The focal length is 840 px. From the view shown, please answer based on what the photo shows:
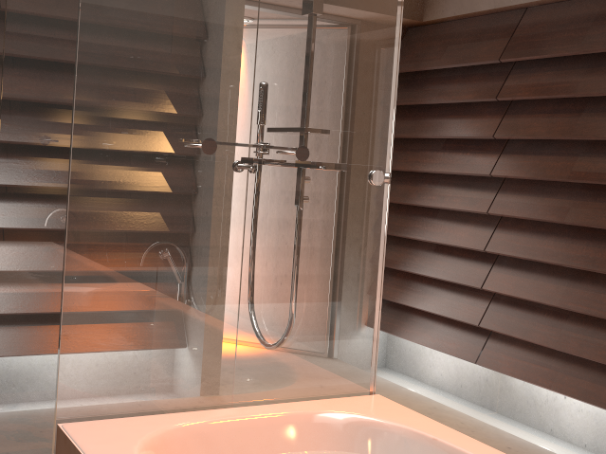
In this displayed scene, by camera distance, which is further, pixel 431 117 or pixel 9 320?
pixel 431 117

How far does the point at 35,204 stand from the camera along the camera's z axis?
2744 millimetres

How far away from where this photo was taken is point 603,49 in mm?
3597

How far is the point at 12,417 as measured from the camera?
2.78 m

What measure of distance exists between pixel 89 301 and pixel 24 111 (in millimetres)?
998

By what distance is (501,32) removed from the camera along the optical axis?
426 cm

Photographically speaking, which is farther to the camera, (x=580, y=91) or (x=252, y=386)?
(x=580, y=91)

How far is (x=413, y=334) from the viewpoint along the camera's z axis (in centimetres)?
472

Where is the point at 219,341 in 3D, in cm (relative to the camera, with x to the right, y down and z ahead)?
(-21, 29, 214)

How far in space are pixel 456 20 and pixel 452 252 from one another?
51.1 inches

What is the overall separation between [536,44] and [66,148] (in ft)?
7.62

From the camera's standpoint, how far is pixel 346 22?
7.35ft

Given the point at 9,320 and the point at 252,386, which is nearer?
the point at 252,386

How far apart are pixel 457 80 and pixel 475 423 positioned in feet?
5.89

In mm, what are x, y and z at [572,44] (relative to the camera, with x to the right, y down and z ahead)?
(1213, -825, 3772)

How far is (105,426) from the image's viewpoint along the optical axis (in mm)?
1940

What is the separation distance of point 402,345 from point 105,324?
3288 millimetres

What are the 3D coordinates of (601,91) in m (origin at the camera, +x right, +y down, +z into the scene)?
(1.28, -0.58, 3.60)

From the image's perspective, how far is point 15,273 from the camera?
8.97ft

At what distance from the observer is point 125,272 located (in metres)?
2.00

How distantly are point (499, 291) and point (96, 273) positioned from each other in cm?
260

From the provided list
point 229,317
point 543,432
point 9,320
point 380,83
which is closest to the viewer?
point 229,317

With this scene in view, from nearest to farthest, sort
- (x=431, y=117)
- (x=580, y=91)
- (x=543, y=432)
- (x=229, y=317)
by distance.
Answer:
(x=229, y=317)
(x=580, y=91)
(x=543, y=432)
(x=431, y=117)
